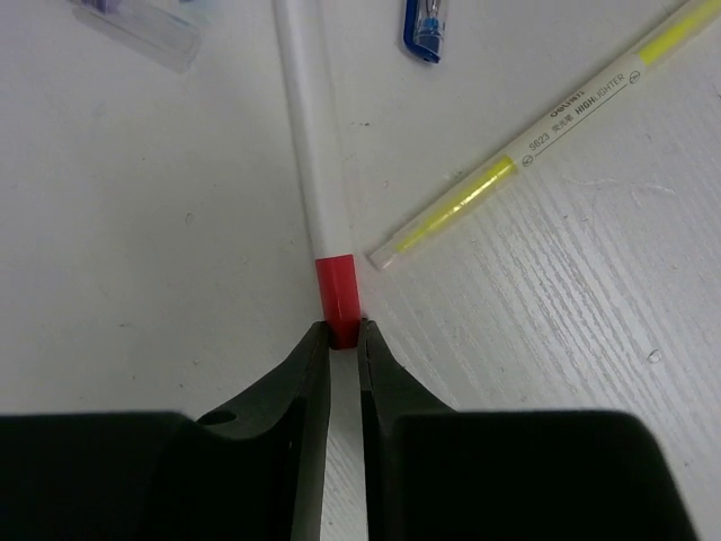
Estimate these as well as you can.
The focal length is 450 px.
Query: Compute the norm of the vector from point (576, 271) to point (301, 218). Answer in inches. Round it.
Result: 4 in
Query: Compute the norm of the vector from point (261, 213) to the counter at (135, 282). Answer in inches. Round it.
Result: 2 in
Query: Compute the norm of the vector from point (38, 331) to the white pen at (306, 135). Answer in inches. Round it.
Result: 5 in
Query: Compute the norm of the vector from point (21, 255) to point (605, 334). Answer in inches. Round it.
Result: 8 in
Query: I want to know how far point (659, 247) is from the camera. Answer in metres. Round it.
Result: 0.14 m
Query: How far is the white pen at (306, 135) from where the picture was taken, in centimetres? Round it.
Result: 15 cm
